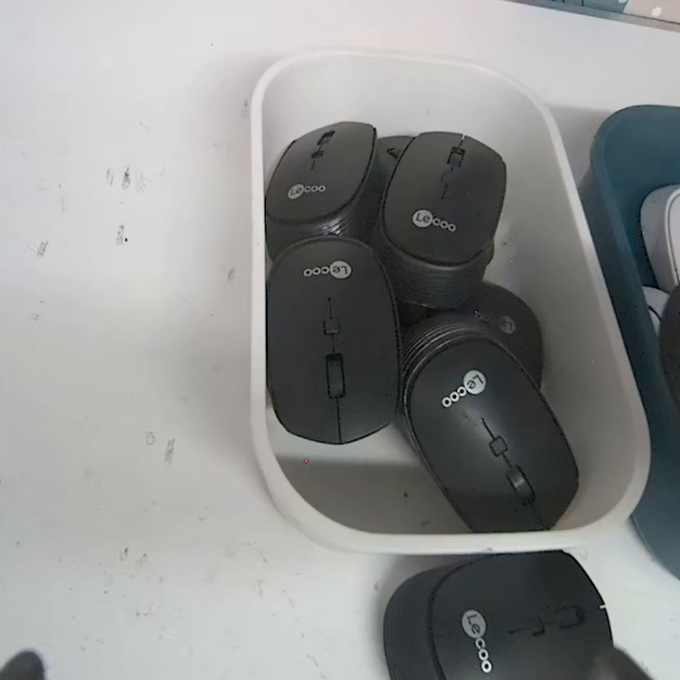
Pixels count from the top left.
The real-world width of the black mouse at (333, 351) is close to 5.5 centimeters.
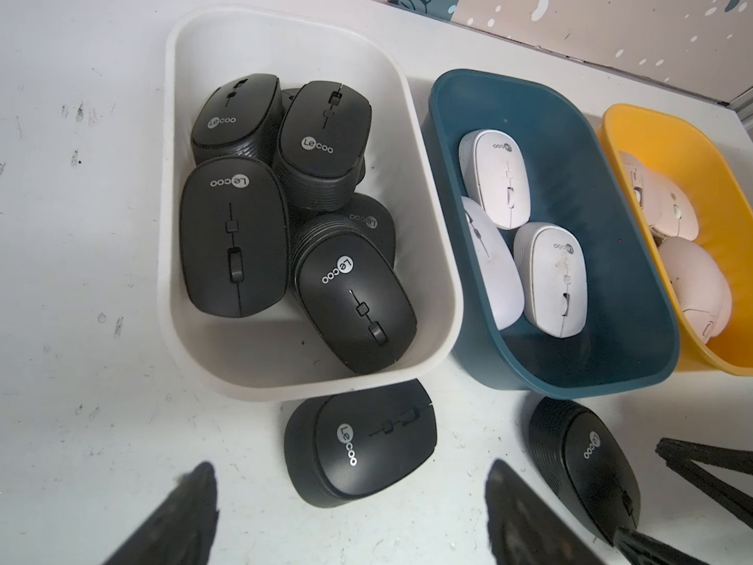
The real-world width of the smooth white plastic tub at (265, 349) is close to 16.0 centimeters.
